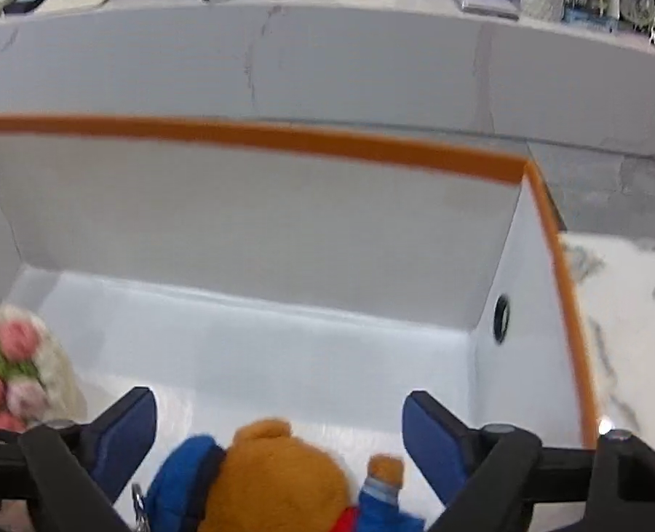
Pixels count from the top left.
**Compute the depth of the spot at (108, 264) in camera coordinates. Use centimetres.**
30.8cm

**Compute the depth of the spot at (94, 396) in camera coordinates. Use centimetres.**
25.8cm

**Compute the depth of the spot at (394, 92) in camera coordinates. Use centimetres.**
126.3cm

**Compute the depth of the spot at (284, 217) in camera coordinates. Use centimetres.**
26.3cm

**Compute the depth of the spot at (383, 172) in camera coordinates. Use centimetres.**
24.2cm

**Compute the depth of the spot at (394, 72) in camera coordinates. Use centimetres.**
122.8cm

